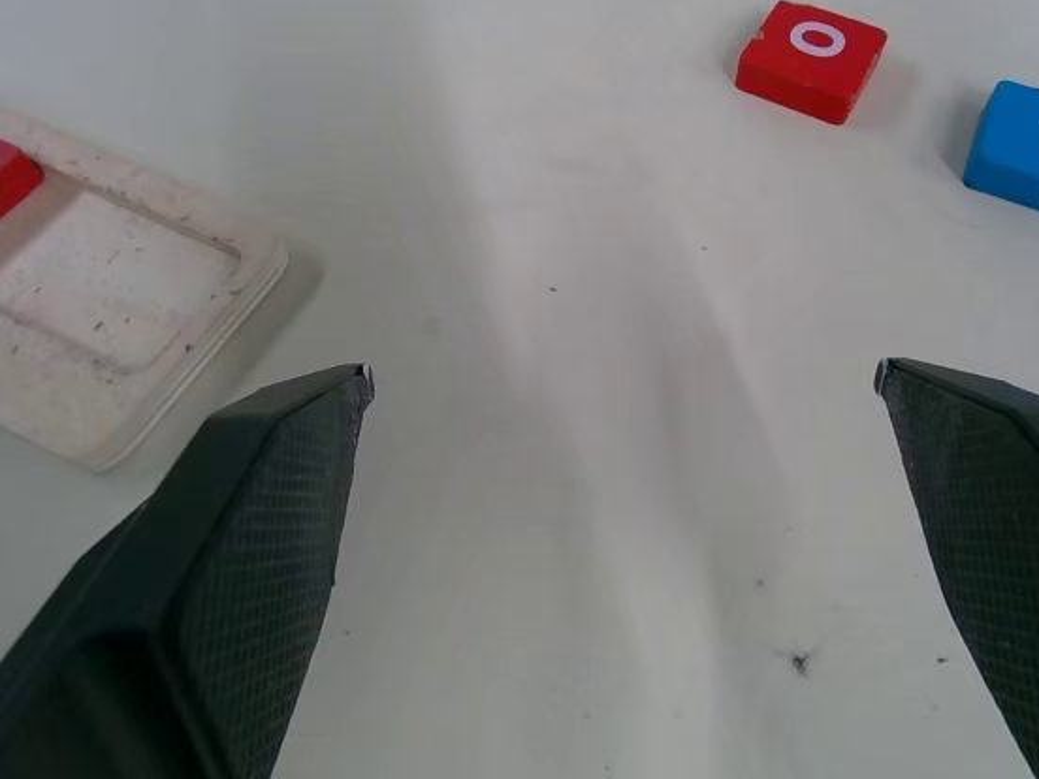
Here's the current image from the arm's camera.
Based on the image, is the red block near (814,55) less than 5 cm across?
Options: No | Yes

Yes

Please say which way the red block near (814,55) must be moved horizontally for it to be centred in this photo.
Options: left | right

left

